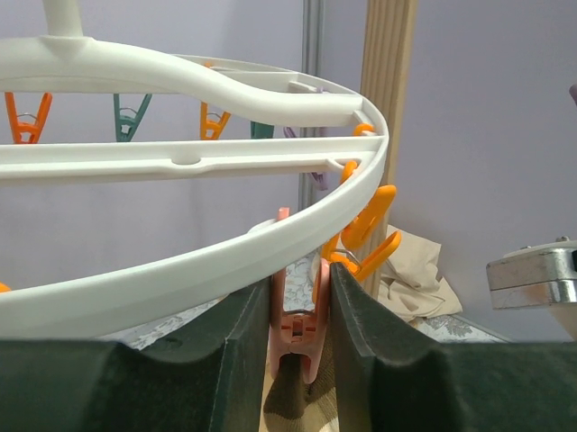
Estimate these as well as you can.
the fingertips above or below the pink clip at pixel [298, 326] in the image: Above.
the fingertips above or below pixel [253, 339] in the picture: Above.
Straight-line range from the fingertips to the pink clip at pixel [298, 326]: 23 mm.
